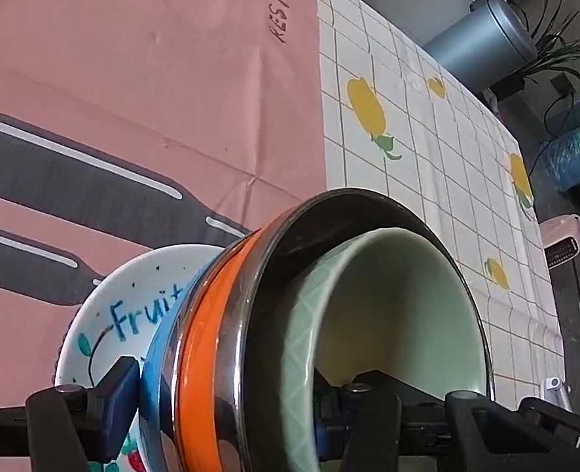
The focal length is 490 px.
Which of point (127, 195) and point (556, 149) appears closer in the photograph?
point (127, 195)

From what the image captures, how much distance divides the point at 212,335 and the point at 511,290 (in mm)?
458

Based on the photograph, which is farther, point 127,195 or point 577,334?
point 577,334

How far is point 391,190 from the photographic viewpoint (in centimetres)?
38.7

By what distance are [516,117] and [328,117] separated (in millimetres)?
2119

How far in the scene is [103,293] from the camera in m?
0.181

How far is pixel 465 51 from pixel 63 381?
1.565m

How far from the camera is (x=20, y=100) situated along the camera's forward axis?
205mm

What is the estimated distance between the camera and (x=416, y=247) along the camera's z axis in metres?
0.152

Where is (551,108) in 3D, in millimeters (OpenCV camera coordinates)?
(1354, -644, 2185)

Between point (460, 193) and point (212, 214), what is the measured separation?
0.308 m

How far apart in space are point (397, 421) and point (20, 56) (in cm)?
23.8

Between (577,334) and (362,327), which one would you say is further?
(577,334)

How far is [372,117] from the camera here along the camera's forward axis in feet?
1.351

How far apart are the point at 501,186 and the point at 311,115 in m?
0.334

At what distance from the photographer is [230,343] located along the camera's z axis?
102 millimetres

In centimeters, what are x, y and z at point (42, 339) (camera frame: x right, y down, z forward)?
(-9.9, 4.2, 17.6)

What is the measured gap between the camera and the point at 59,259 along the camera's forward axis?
0.194 metres

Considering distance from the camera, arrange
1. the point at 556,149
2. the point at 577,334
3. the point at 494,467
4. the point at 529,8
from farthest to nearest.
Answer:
1. the point at 556,149
2. the point at 577,334
3. the point at 529,8
4. the point at 494,467

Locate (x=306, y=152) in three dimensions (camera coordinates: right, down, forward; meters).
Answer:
(0.012, -0.057, 0.332)

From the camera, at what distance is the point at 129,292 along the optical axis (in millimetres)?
191

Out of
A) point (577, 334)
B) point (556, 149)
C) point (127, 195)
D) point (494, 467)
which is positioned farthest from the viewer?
point (556, 149)

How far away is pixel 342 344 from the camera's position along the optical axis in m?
0.172
